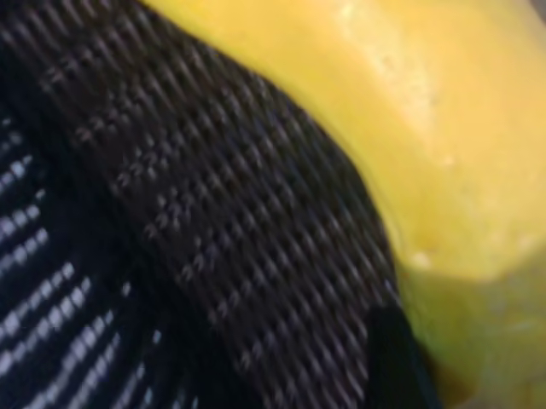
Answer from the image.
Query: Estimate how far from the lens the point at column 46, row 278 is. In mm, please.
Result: 226 mm
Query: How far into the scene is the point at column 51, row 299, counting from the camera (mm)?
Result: 227 mm
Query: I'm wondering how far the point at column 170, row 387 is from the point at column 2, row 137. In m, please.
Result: 0.16 m
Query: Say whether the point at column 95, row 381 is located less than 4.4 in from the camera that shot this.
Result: no
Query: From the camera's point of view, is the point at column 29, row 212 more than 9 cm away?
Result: yes
